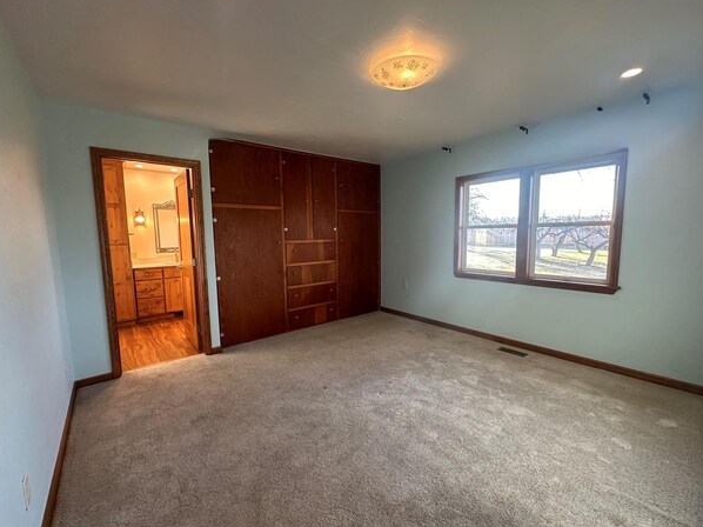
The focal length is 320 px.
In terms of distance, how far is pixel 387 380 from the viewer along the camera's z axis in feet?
9.61

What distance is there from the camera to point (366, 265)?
525 cm

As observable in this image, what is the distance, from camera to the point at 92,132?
9.29ft

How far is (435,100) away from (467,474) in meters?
2.69

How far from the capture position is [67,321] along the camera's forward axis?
280 cm

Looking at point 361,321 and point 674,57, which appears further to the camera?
point 361,321

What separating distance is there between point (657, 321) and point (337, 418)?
2.84 metres

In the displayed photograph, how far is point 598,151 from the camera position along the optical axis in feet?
9.86

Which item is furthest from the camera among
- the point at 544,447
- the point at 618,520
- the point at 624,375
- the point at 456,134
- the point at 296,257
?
the point at 296,257

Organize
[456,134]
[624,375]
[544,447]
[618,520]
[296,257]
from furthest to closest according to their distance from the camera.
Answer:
[296,257], [456,134], [624,375], [544,447], [618,520]

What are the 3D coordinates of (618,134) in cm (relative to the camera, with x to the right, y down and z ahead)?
(236, -114, 289)

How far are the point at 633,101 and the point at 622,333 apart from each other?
2022 millimetres

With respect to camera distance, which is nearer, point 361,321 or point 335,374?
point 335,374

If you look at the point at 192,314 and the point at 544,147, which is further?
the point at 192,314

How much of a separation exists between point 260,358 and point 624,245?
3.68 metres

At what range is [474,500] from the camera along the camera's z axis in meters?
1.61

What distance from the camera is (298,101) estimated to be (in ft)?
8.83

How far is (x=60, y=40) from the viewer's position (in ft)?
5.98

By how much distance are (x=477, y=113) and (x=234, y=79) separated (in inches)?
84.1

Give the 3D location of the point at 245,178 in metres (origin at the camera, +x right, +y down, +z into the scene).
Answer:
(-1.26, -1.00, 3.82)

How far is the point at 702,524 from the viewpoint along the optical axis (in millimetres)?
1477

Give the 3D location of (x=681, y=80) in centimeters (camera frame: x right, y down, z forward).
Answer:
(244, -135, 243)

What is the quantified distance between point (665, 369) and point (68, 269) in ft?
17.2
